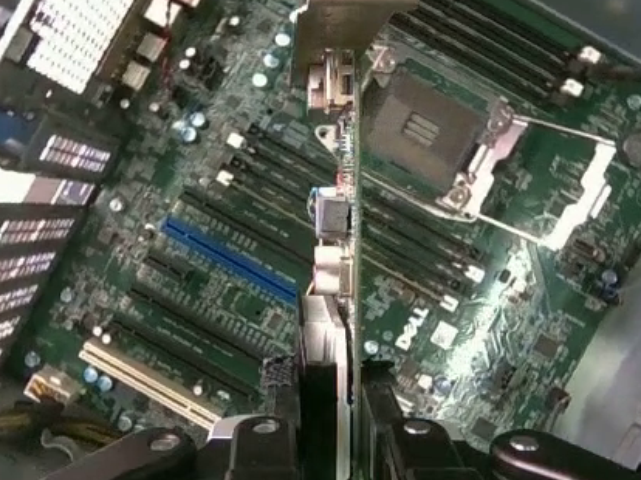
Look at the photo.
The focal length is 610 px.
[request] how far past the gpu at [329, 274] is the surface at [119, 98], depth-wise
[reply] About 17.2 cm.
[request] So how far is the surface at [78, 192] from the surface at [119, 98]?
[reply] Best guess: 5.8 cm.
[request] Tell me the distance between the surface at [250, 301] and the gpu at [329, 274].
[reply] It comes to 19.6 cm.
